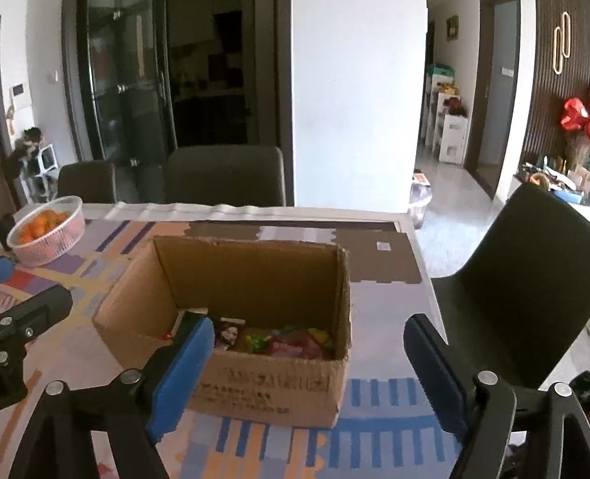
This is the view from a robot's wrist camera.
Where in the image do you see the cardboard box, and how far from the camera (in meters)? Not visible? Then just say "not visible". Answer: (247, 312), 0.38 metres
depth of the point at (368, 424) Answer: about 0.28 metres
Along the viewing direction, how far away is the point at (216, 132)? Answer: about 2.89 metres
